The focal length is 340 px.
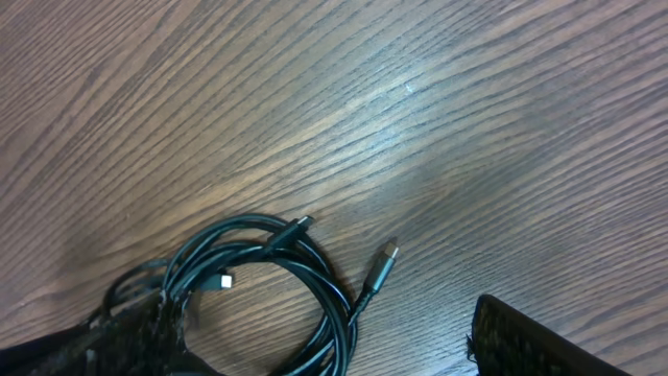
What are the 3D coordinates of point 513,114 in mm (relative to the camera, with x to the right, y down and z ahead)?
(99, -39, 183)

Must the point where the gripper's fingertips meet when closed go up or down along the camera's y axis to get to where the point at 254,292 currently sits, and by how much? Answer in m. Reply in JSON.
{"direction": "down", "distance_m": 0.037}

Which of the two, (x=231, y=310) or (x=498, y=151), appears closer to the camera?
(x=498, y=151)

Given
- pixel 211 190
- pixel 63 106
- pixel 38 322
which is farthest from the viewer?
pixel 38 322

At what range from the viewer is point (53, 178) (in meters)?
0.263

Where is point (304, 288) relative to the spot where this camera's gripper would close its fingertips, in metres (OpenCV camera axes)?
(-0.017, 0.032, 0.125)

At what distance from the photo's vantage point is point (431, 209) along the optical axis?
0.197m

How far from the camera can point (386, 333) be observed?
0.209 meters

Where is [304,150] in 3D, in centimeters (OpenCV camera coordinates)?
(-1.7, -2.2, 21.3)

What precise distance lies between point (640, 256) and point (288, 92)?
21.3 cm

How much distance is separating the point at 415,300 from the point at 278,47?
0.177 m

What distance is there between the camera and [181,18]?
0.226 metres

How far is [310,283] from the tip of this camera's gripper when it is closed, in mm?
120

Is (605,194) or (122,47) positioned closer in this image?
(605,194)

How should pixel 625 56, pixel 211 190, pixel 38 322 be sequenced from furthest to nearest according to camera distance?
pixel 38 322, pixel 211 190, pixel 625 56

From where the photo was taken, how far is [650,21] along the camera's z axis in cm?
16.6

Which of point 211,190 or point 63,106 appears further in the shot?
point 63,106

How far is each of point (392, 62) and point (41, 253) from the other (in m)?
0.308

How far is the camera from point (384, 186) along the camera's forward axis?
20.2cm

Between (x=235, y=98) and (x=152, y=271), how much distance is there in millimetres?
139

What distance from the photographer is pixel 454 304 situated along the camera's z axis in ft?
0.649

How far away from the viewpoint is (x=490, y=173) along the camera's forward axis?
0.188 metres

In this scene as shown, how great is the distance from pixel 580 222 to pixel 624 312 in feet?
0.170

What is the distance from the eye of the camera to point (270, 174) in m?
0.219

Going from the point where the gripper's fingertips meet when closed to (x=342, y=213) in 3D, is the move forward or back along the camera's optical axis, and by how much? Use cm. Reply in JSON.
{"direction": "forward", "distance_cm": 11.5}

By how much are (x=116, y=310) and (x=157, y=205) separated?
92 millimetres

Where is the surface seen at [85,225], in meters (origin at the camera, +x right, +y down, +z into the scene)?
(-0.190, 0.030, 0.259)
